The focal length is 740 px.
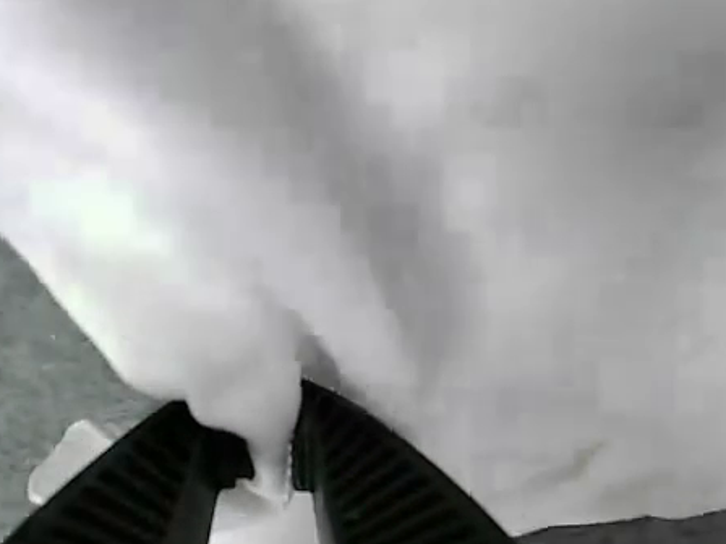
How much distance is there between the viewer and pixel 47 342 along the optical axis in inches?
6.29

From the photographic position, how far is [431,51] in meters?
0.144

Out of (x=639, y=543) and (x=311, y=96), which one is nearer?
(x=311, y=96)

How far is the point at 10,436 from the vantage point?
0.174 m

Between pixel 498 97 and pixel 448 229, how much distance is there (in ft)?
0.095

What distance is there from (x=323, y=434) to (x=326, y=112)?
0.063 meters

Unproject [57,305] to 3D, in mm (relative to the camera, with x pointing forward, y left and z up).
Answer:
(154, 66, -7)

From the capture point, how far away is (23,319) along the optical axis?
0.512ft

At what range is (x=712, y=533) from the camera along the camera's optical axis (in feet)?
0.694

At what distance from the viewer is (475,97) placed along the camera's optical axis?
149mm

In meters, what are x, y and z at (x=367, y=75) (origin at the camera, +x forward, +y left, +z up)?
(0.145, -0.001, 0.038)

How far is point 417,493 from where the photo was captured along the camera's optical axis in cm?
11.0

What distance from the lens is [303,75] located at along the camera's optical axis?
0.143 meters

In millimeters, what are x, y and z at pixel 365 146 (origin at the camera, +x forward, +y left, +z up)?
(150, 0, 25)

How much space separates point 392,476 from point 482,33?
0.277 ft

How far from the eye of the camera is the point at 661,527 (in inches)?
8.22

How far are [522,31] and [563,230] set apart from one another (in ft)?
0.146

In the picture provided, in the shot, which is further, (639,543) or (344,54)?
(639,543)

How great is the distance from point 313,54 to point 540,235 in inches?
2.49

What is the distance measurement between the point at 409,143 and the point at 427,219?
0.68 inches
